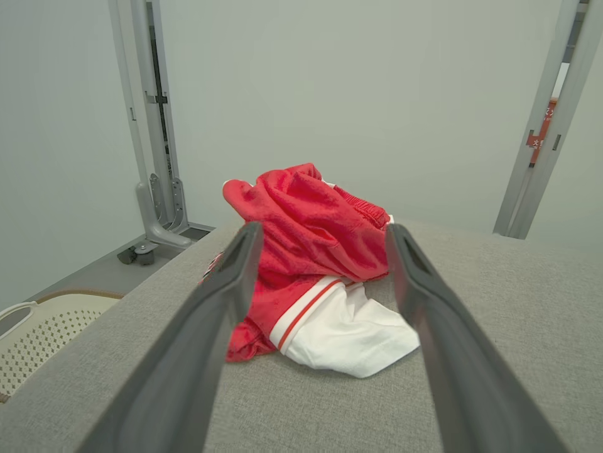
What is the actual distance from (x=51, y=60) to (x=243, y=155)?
492mm

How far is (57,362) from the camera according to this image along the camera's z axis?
28.4 cm

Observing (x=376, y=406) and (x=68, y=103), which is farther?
(x=68, y=103)

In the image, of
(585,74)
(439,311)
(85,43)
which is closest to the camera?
(439,311)

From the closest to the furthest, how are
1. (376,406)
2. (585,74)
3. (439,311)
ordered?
1. (439,311)
2. (376,406)
3. (585,74)

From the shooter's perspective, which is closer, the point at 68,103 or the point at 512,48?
the point at 512,48

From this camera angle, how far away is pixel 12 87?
2.043ft

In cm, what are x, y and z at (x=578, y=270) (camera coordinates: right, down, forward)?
(37.0, 6.0, 38.7)

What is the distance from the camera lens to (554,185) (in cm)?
67.3

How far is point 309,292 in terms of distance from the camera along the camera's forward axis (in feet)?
0.92

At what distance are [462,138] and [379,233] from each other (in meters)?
0.57

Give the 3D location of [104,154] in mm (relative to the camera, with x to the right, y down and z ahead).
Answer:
(-535, -197, 843)

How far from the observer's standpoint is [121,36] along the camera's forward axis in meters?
0.79

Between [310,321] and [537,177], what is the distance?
2.325ft

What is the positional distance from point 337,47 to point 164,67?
1.714 feet

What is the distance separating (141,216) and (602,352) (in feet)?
3.59

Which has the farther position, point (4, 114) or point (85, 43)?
point (85, 43)

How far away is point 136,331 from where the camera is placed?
0.30 meters

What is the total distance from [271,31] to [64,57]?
1.600ft

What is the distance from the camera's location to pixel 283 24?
74.1 cm

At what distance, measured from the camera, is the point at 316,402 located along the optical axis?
23.6 cm

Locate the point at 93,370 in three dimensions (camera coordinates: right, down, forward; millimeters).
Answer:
(-180, 125, 271)

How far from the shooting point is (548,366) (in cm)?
25.4
